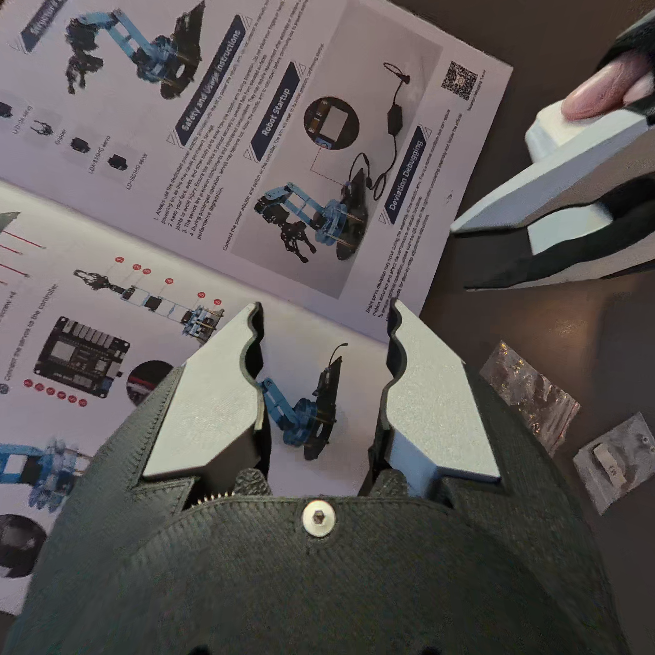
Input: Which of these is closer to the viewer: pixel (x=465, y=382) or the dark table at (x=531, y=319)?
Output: pixel (x=465, y=382)
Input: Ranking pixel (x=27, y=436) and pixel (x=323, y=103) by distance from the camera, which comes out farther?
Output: pixel (x=323, y=103)
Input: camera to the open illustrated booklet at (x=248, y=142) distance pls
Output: 16.5 cm
